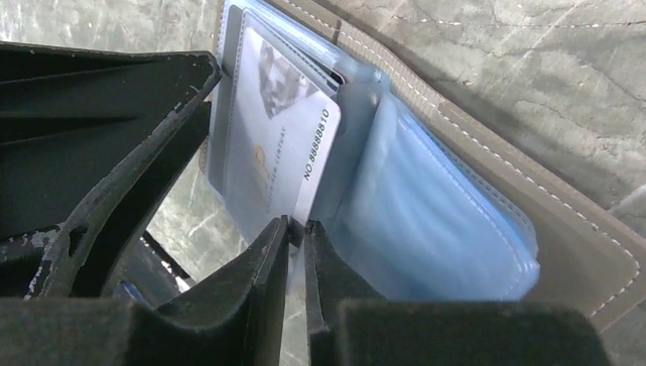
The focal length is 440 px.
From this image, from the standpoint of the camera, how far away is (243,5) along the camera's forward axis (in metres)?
0.150

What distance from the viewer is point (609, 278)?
4.27 inches

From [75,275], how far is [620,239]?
0.452 feet

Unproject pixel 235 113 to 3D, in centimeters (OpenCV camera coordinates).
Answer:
(-3.3, -2.6, 16.2)

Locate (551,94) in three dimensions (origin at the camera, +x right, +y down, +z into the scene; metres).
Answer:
(0.056, -0.022, 0.108)

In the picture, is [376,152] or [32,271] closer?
[32,271]

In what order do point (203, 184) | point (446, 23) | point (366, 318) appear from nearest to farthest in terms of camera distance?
point (366, 318) < point (446, 23) < point (203, 184)

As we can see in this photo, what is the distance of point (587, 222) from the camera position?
10.7 cm

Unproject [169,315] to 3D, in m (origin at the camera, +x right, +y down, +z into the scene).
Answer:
(-0.025, 0.021, 0.071)

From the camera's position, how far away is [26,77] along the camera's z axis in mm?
132

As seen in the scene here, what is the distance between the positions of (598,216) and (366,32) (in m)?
0.082

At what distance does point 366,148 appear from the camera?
5.29 inches

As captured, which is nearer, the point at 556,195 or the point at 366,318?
the point at 366,318

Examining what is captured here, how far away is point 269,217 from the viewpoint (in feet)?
0.535

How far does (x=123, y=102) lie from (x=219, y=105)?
3.9 centimetres

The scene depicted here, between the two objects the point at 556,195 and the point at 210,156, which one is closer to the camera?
the point at 556,195

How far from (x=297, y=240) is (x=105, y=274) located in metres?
0.066

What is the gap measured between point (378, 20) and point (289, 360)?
0.170 metres

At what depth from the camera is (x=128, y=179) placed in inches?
5.08

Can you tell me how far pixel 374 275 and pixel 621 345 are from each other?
0.220 ft

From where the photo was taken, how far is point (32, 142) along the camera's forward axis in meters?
0.127

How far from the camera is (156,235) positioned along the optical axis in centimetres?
28.3

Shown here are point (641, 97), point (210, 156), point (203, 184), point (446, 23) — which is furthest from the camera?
point (203, 184)
